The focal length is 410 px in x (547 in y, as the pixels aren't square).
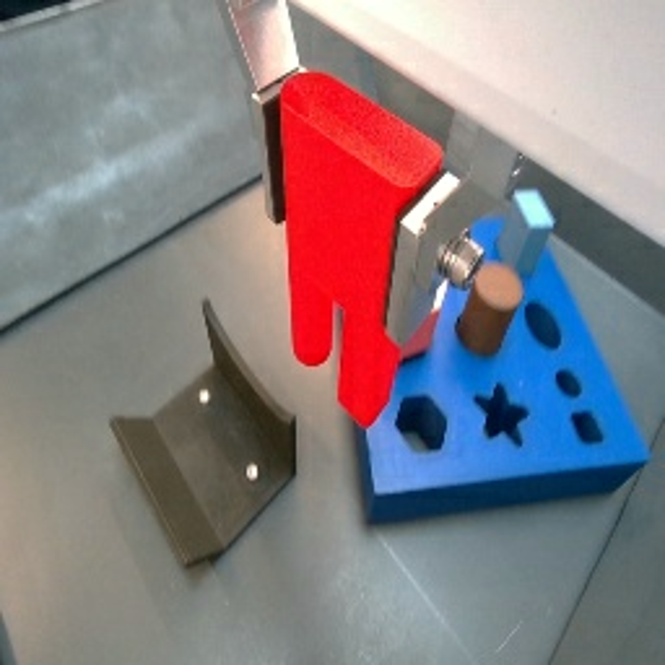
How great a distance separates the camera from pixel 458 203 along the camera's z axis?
98 millimetres

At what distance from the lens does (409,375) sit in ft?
1.155

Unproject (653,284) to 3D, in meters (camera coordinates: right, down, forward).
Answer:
(0.379, -0.042, 0.462)

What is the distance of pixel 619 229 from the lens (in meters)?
0.471

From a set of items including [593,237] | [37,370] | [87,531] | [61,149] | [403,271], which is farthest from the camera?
[593,237]

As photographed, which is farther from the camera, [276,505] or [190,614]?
[276,505]

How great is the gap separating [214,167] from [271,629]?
0.410 m

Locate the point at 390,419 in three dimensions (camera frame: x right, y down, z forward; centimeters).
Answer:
(5.4, 5.3, 33.1)

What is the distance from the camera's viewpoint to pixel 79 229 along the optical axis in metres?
0.449

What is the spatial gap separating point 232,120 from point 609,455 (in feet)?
1.646

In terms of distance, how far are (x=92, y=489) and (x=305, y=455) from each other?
0.184 meters

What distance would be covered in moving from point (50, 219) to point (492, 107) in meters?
0.495

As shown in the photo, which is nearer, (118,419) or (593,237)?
(118,419)

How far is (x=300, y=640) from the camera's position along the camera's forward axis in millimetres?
297

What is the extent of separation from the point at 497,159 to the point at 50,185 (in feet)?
1.617

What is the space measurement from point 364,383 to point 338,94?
85 millimetres

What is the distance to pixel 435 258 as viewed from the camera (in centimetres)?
10.7

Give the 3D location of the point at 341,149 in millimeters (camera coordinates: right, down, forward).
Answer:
(5, -38, 113)

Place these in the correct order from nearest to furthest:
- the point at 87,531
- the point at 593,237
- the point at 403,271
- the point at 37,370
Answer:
the point at 403,271 < the point at 87,531 < the point at 37,370 < the point at 593,237

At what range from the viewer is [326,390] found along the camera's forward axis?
401 millimetres

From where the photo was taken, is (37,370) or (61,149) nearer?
(37,370)

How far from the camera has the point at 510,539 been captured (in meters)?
0.338

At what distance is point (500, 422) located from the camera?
361mm
